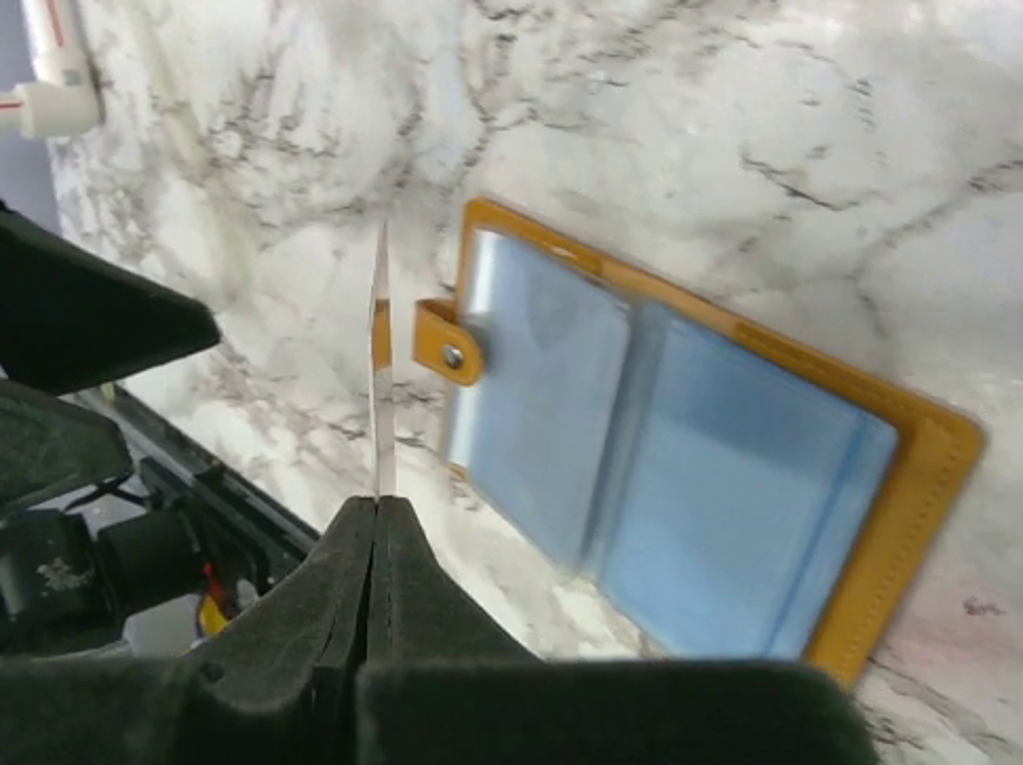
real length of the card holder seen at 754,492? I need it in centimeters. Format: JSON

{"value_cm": 16.6}

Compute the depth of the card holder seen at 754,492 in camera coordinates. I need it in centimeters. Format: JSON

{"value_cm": 20.3}

